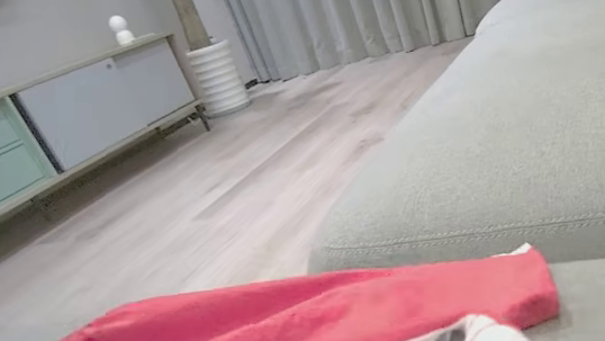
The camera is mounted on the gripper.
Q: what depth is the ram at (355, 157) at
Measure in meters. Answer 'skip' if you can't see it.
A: skip
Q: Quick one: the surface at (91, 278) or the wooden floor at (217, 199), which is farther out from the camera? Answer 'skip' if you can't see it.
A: wooden floor at (217, 199)
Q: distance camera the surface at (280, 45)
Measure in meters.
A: 4.14
